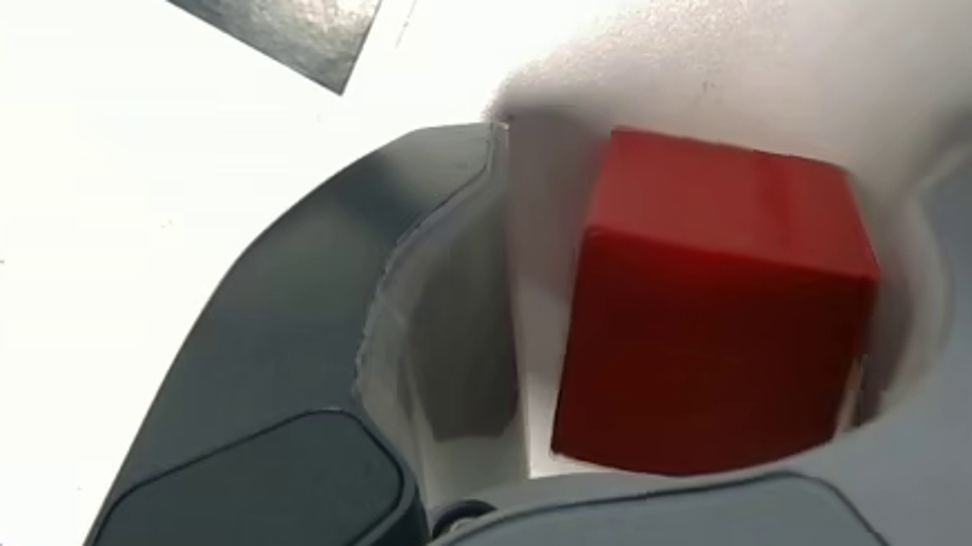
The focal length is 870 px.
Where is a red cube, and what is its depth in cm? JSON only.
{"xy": [730, 277], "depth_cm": 11.3}
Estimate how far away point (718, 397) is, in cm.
11.8
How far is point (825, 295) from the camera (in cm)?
11.1
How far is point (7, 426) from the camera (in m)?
0.216
